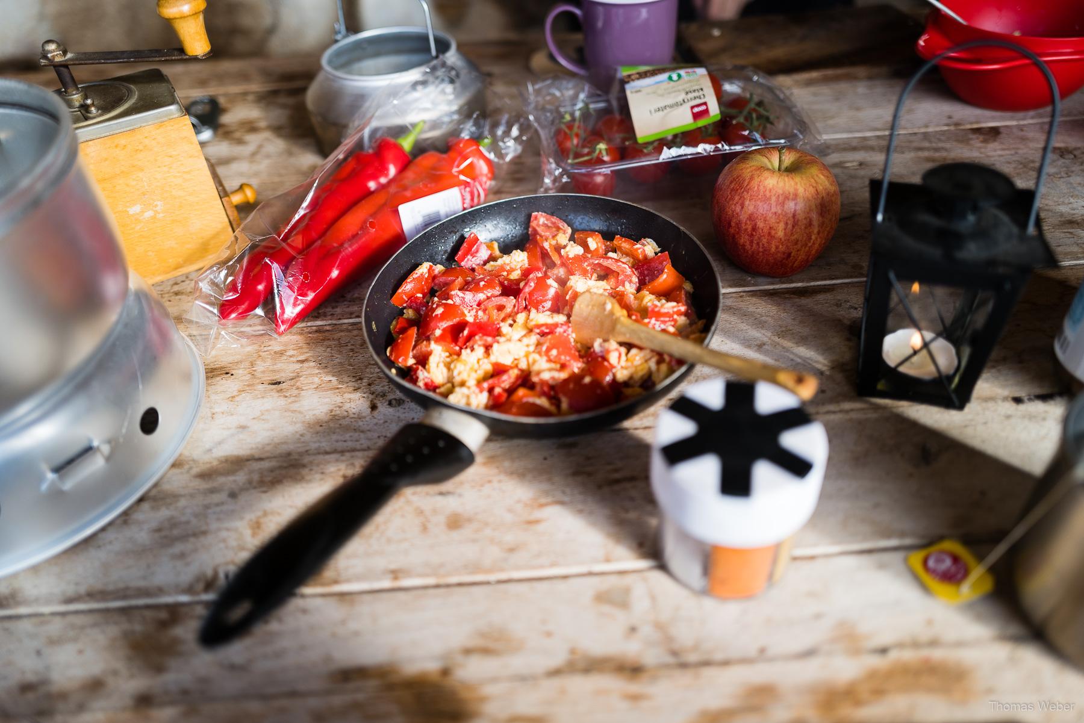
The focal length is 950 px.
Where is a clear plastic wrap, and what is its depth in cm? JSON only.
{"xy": [355, 208], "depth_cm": 64.9}
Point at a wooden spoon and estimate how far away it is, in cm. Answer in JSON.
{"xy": [629, 331], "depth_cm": 51.6}
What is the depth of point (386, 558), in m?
0.479
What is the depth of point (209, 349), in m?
0.606
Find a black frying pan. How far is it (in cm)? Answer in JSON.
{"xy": [447, 419], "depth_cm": 48.5}
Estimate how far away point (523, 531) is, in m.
0.487
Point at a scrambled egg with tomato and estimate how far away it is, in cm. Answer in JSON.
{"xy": [531, 326], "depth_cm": 55.7}
